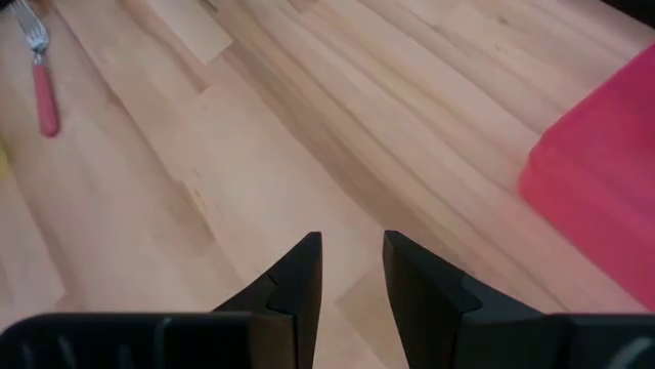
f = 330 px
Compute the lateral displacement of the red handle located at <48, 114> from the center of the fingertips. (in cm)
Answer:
31.7 cm to the left
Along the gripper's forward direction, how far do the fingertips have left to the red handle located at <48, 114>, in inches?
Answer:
Approx. 10.7 in
